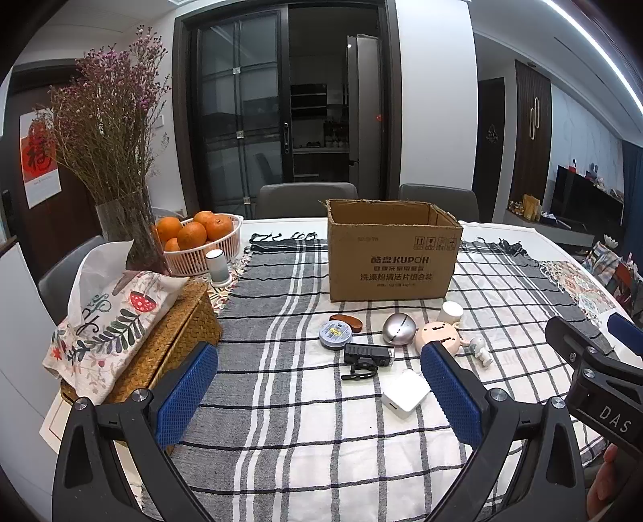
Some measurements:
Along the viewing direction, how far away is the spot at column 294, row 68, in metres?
2.643
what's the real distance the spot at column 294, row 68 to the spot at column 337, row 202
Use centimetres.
354.3
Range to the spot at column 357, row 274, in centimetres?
41.6
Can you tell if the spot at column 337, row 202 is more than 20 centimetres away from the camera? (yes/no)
yes
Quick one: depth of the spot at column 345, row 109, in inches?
118.3
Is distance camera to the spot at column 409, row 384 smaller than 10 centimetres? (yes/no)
no
